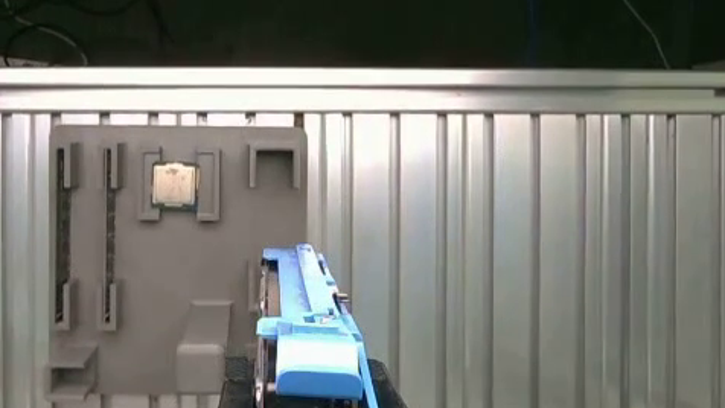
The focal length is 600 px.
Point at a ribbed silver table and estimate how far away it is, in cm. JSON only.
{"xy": [518, 238], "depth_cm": 50.8}
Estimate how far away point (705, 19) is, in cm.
138.4
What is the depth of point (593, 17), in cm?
137.5
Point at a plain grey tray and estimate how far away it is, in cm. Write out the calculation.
Location: (175, 267)
Edge pixels: (175, 395), (178, 127)
Span in the image = sqrt((178 - 175)**2 + (395 - 127)**2) = 268 px
Real span ~ 21.8 cm
Depth = focal length * real span / span in the image = 600 * 21.8 / 268 = 48.8 cm
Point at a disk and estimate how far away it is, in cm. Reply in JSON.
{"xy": [308, 335], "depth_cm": 13.2}
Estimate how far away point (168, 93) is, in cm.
50.0
